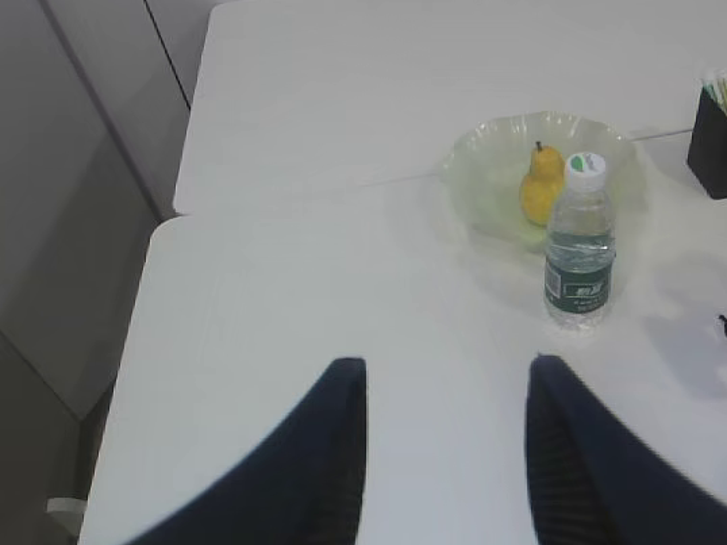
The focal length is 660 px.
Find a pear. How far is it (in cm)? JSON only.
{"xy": [542, 184], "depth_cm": 68.8}
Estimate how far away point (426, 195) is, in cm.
78.6
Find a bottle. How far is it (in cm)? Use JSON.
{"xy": [581, 244], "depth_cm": 54.6}
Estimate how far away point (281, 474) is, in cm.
8.0
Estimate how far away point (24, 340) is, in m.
1.188
